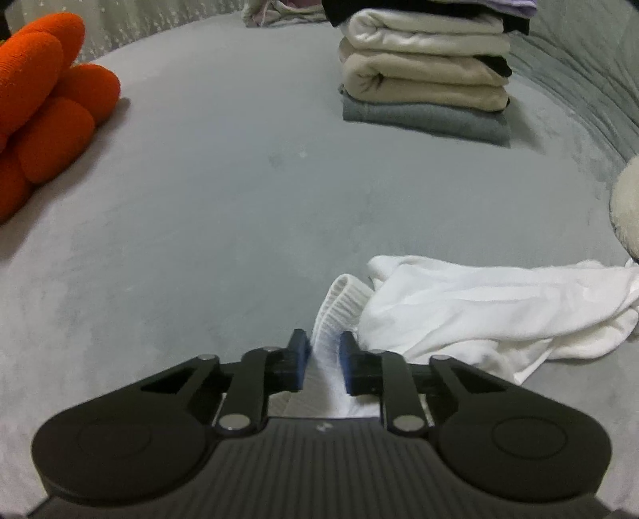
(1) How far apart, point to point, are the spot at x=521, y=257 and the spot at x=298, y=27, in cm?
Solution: Roughly 78.0 centimetres.
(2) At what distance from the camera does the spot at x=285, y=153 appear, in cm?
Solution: Around 27.0 centimetres.
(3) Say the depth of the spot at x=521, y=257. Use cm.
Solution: Roughly 20.5 centimetres from the viewpoint.
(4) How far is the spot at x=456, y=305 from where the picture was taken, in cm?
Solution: The camera is 13.0 centimetres from the spot at x=456, y=305.
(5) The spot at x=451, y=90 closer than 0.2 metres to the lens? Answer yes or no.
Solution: No
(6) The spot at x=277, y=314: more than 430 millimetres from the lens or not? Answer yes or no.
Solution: No
